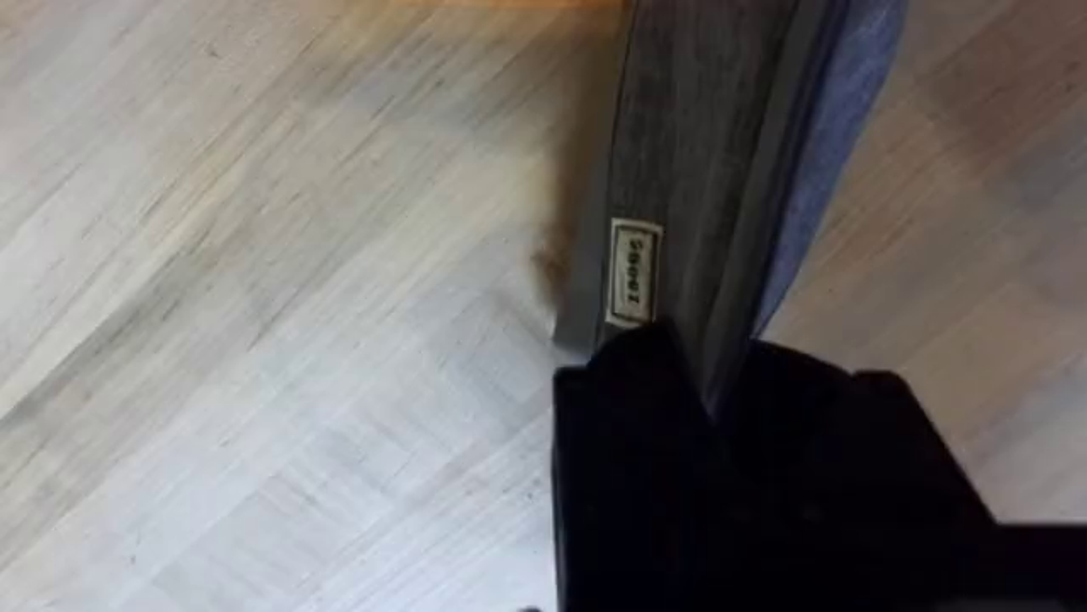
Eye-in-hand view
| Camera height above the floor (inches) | 9.8 |
